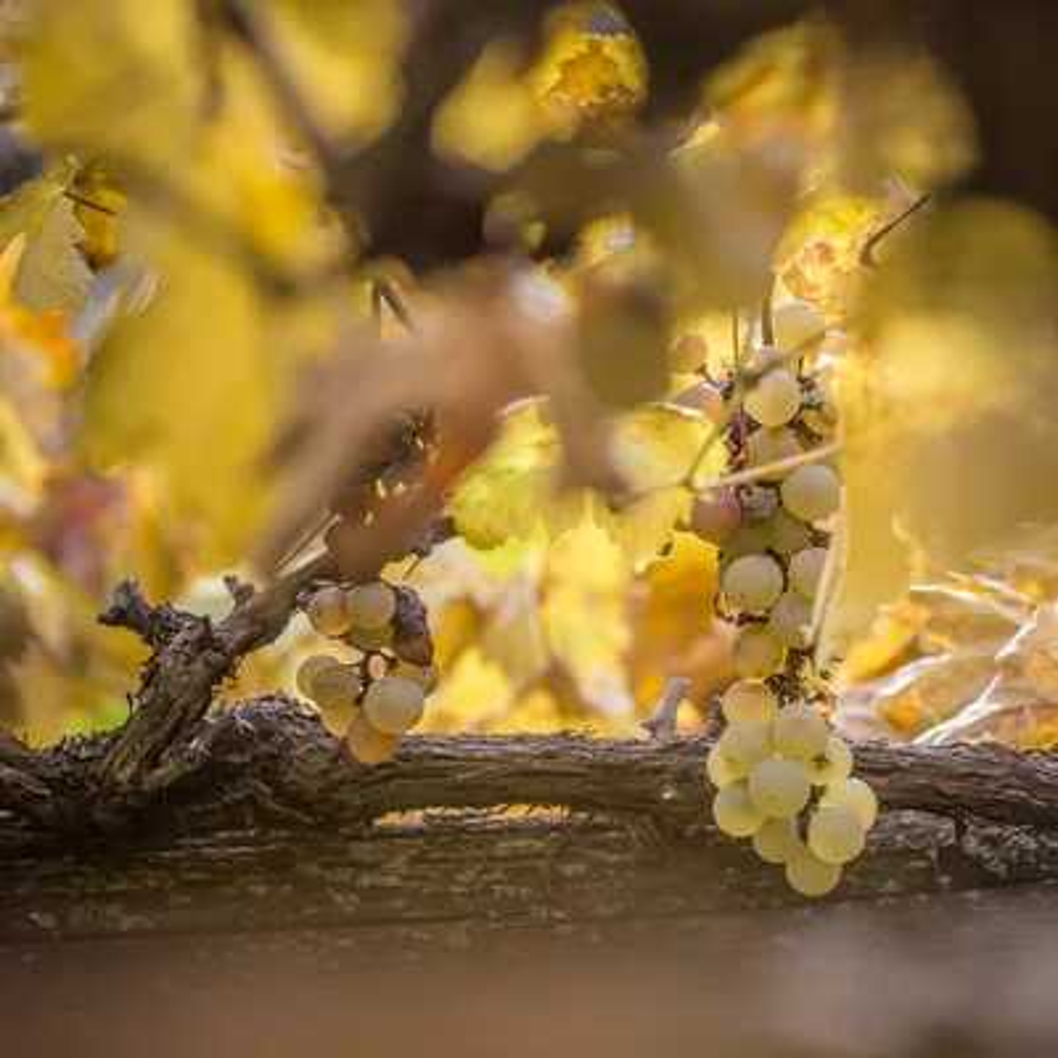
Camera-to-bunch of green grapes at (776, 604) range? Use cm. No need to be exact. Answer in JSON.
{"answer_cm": 62}
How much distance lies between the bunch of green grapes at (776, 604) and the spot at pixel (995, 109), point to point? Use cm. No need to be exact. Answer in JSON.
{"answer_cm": 28}
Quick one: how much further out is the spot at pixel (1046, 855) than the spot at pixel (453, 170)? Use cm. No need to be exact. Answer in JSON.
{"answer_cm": 35}
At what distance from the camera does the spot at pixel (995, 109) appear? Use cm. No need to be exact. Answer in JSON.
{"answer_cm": 36}
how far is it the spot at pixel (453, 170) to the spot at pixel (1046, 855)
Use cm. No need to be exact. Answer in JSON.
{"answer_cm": 41}
